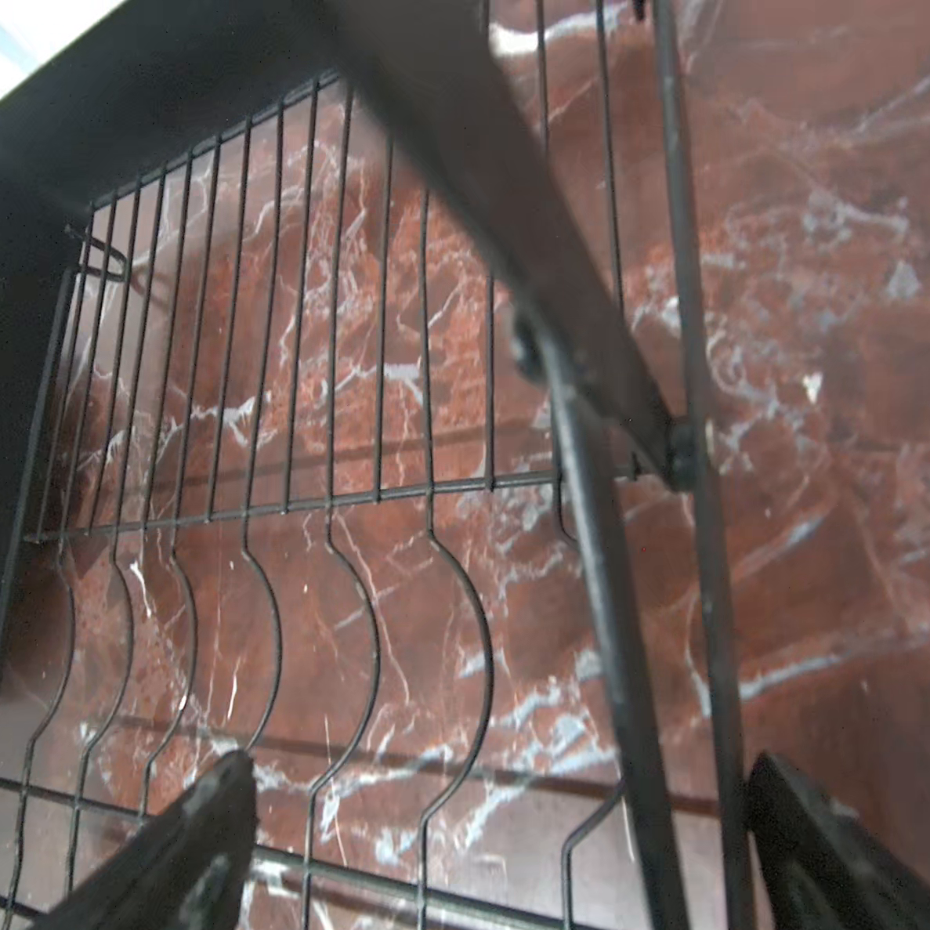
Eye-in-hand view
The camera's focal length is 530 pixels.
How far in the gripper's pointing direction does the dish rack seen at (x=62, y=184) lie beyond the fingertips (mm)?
216 mm
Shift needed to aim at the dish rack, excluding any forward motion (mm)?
Left by 209 mm / up by 90 mm
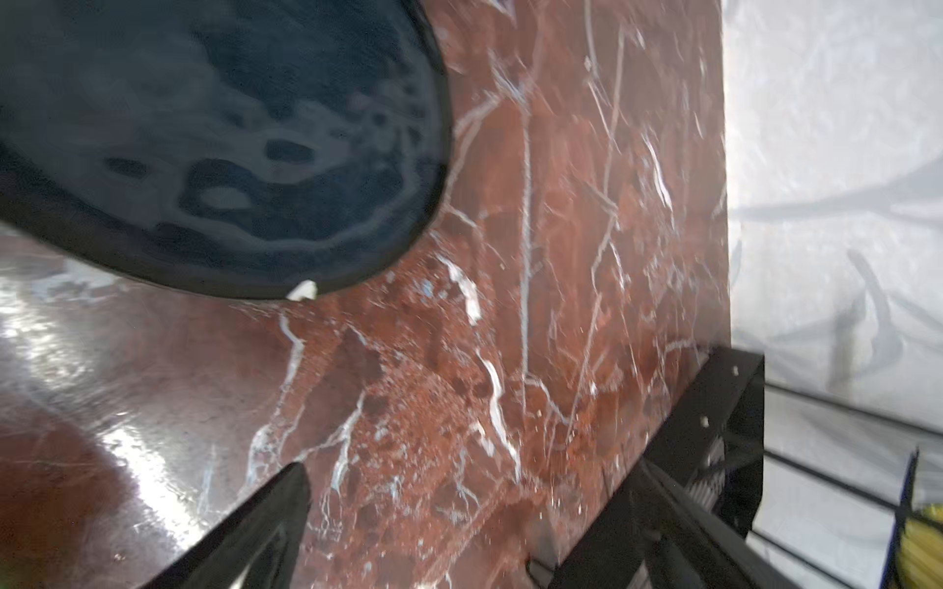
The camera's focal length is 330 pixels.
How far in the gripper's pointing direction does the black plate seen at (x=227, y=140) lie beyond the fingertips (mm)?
92 mm
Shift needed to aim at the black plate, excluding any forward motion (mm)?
Left by 104 mm / up by 79 mm
